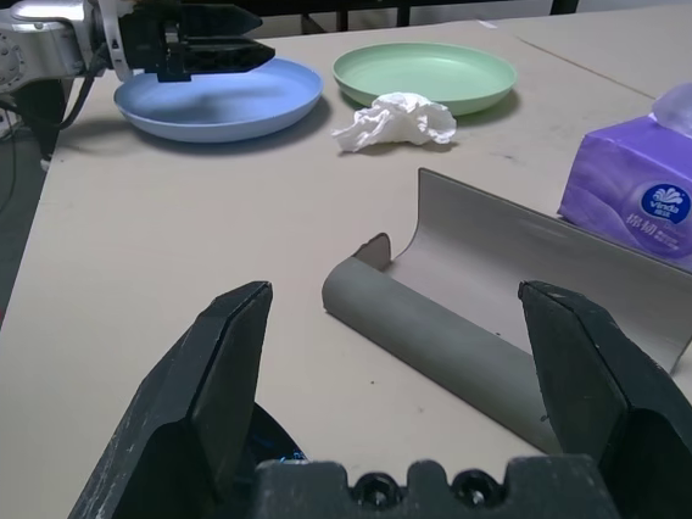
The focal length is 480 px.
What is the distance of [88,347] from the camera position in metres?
0.23

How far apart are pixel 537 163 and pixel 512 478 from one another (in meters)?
0.37

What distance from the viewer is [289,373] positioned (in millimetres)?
221

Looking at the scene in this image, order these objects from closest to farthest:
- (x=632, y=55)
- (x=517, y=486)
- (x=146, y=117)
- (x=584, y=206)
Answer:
(x=517, y=486) < (x=584, y=206) < (x=146, y=117) < (x=632, y=55)

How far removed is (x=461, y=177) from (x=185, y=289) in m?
0.22

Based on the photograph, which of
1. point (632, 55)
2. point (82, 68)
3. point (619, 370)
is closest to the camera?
point (619, 370)

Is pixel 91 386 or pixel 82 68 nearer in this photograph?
pixel 91 386

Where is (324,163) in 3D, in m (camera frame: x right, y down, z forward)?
(-0.017, -0.076, 0.385)

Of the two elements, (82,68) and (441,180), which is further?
(82,68)

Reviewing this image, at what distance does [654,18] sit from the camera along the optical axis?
2.802 ft

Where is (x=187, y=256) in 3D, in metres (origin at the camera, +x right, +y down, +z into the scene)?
(-0.095, -0.002, 0.287)

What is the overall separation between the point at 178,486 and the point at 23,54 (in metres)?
0.41

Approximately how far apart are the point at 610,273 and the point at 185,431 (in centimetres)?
22.1

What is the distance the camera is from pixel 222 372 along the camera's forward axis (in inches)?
3.57

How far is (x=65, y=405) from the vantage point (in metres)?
0.20

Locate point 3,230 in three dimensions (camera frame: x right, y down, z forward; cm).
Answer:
(-114.4, -9.6, 159.4)

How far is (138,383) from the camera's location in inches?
8.43

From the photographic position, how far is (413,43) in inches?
23.41

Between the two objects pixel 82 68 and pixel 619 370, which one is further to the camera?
pixel 82 68

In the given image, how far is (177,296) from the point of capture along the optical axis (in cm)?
25.9

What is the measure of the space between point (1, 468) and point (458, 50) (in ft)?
1.93

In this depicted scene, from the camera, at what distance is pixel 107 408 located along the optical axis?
20.3cm

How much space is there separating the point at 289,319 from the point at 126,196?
17.4 centimetres
